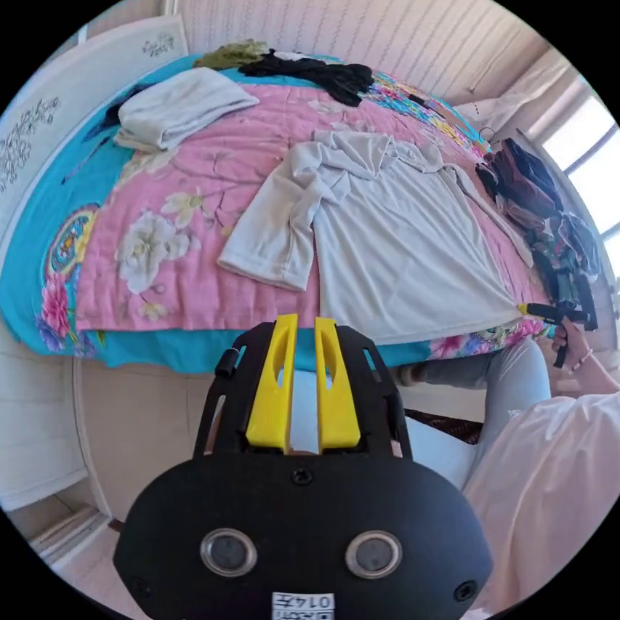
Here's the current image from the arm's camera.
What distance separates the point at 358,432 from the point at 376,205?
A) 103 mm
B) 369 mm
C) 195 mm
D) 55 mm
B
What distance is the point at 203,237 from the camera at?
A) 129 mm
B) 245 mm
B
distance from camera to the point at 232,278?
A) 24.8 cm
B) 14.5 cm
A
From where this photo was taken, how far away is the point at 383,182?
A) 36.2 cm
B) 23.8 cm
A
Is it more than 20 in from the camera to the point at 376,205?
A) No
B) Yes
A
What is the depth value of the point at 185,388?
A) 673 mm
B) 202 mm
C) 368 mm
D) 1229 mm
A
